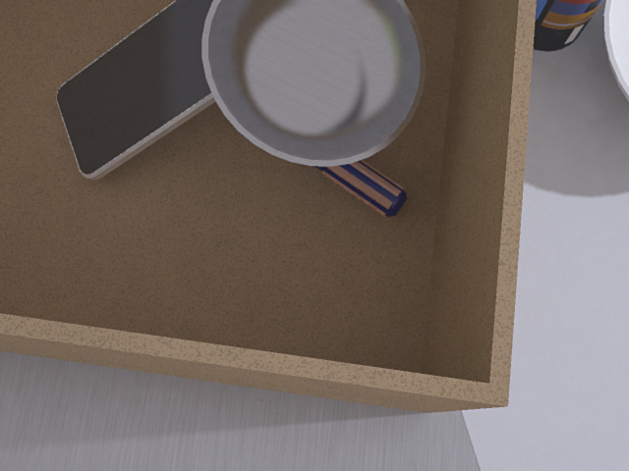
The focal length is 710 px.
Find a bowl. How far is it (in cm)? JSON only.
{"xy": [314, 75], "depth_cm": 38.2}
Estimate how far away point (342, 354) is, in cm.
41.0
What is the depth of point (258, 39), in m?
0.378
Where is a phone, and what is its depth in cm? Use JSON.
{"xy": [138, 89], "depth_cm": 41.6}
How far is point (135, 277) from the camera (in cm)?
42.1
